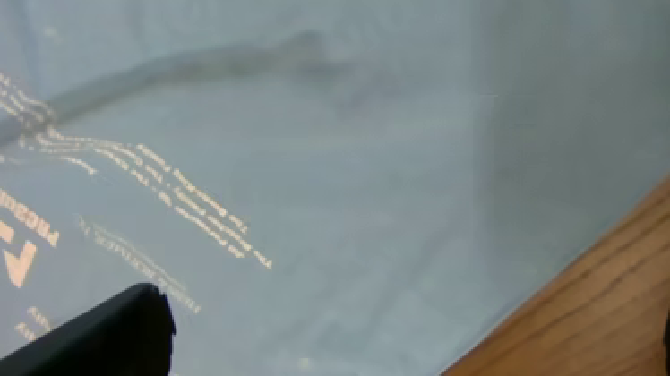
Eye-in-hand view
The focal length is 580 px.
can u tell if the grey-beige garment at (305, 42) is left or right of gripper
left

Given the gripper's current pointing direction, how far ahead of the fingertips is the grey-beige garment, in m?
0.171

